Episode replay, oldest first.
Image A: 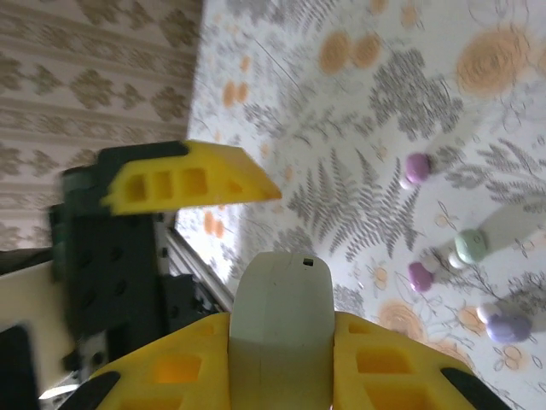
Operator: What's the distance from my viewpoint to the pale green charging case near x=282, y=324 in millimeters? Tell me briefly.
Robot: Depth: 76 millimetres.
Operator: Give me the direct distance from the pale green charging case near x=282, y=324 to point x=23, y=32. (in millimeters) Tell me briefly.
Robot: I'd say 665 millimetres.
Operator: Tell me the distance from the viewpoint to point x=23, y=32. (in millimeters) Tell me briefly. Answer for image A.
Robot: Roughly 518 millimetres from the viewpoint.
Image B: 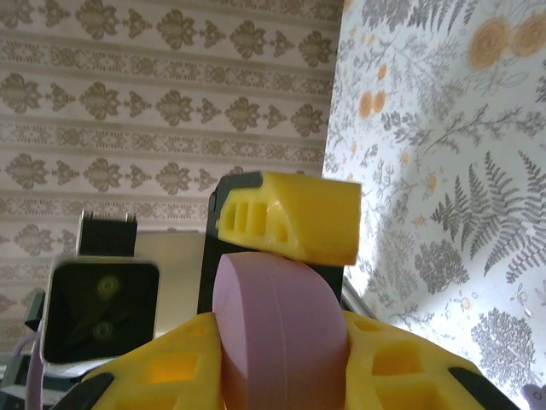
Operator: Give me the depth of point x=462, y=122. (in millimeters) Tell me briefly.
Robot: I'd say 304 millimetres.
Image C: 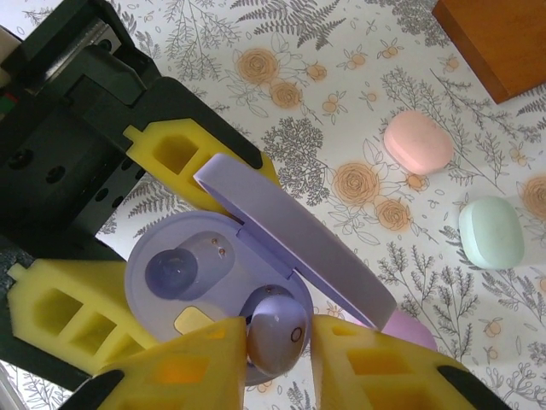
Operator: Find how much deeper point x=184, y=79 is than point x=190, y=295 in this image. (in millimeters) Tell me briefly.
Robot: 221 millimetres farther.
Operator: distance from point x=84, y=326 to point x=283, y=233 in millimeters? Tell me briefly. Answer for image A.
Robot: They're about 256 millimetres apart.
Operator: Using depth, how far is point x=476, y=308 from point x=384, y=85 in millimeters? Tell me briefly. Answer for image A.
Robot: I'd say 179 millimetres.
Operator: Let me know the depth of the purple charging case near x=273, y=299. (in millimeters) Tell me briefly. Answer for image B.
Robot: I'd estimate 75 millimetres.
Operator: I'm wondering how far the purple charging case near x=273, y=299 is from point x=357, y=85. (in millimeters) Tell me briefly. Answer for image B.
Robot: Just about 509 millimetres.
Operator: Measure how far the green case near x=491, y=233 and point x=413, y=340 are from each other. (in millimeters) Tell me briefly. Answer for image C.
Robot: Straight line: 105 millimetres.
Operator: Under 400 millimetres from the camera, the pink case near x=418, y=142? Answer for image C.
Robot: yes
